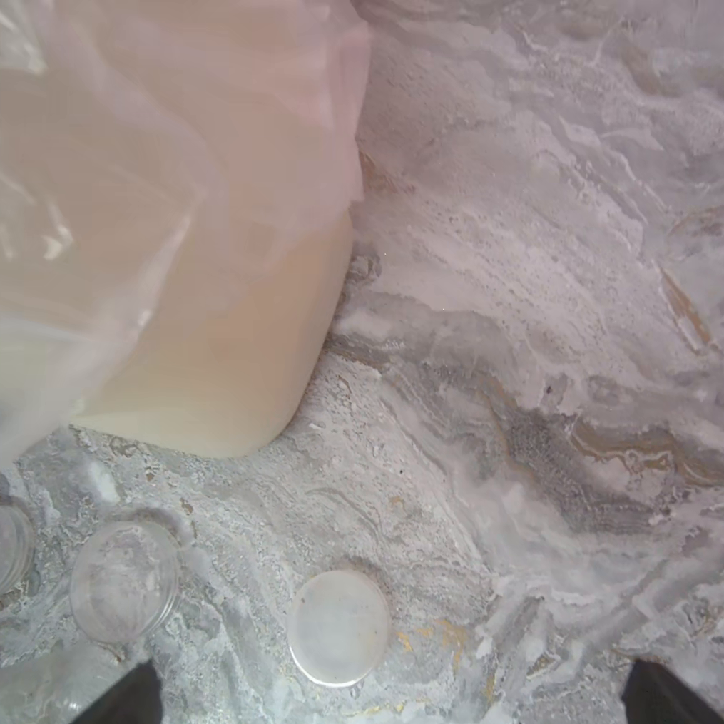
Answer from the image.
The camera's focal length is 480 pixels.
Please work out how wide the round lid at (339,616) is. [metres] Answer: About 0.058 metres.
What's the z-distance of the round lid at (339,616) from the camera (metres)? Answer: The camera is 0.268 metres from the round lid at (339,616).
